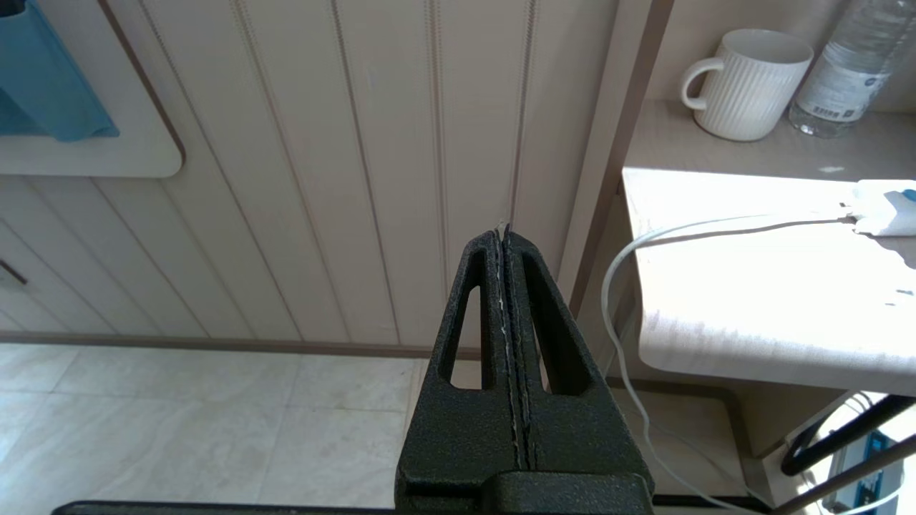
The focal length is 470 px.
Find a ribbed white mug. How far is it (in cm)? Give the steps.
Location: (758, 65)
Endpoints: (711, 132), (768, 30)
Apparent size = √((768 − 711)² + (132 − 30)²) = 117 px
Physical size ≈ 12.6 cm
Depth = focal length × physical size ÷ apparent size = 470 × 12.6 ÷ 117 = 50.6 cm
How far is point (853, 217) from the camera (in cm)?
46.1
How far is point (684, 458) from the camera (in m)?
1.04
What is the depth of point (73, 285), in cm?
107.2
